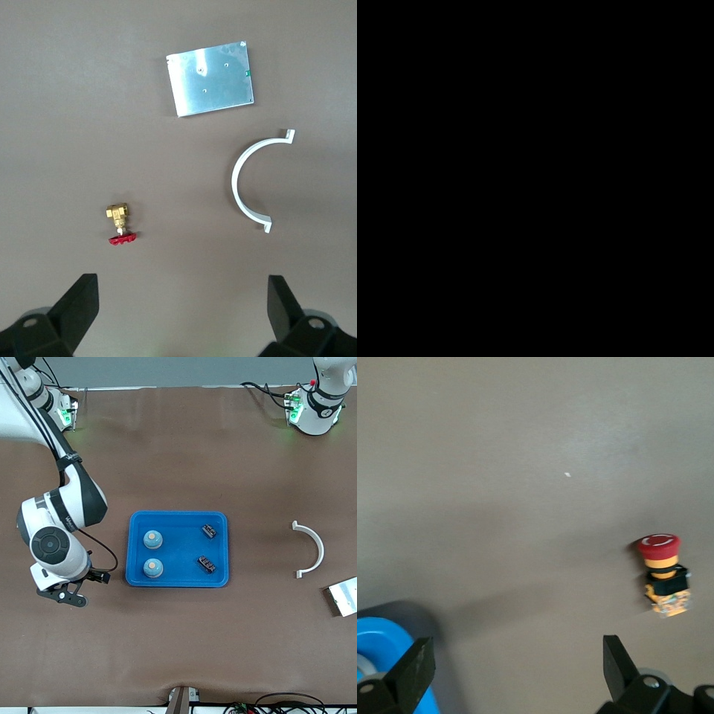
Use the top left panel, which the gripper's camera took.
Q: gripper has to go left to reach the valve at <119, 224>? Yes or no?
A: Yes
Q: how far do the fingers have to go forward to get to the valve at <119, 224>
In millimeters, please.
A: Approx. 380 mm
